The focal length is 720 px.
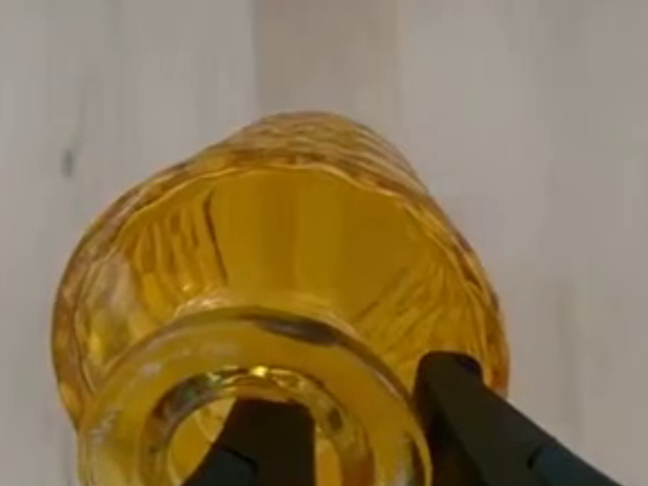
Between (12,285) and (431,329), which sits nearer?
(431,329)

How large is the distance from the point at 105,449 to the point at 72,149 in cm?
16.4

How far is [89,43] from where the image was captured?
9.38 inches

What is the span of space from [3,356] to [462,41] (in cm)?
18.0

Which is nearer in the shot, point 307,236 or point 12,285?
point 307,236

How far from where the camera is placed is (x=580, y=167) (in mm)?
230

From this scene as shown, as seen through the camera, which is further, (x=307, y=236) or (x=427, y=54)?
(x=427, y=54)

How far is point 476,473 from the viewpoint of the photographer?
71 mm

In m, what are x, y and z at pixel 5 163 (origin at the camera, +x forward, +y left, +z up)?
(0.235, 0.106, 0.026)

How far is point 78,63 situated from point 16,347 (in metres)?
0.096

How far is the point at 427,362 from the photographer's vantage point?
0.331 feet

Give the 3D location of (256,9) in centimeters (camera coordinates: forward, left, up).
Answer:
(23.8, 2.2, 7.6)

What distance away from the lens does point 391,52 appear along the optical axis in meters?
0.235

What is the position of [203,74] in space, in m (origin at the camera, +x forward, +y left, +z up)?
(0.236, 0.040, 0.055)

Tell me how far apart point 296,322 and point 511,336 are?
151 mm

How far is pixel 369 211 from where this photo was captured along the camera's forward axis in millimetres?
103

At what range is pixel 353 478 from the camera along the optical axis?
8.7 centimetres

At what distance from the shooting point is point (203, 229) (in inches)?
3.99

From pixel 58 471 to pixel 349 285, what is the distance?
16.5 cm

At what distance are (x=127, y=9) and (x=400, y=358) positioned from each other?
0.181 meters

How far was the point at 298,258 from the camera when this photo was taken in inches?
3.97
